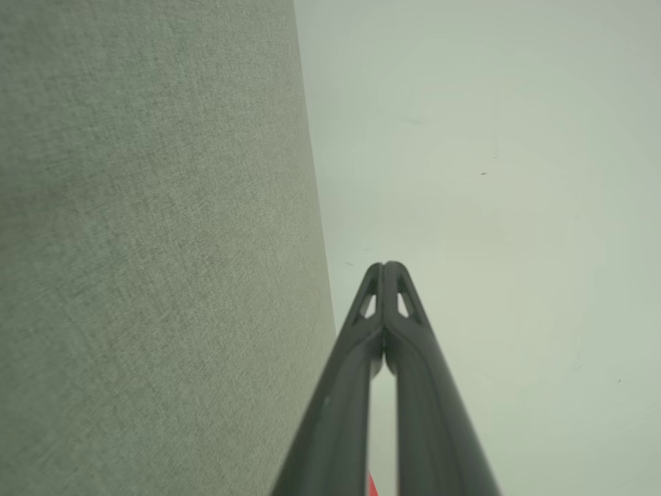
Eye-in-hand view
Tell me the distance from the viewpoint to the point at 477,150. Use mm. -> approximately 482 mm
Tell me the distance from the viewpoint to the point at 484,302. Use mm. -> approximately 551 mm
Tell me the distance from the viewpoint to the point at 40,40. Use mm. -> approximately 151 mm
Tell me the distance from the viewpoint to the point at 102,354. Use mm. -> approximately 174 mm
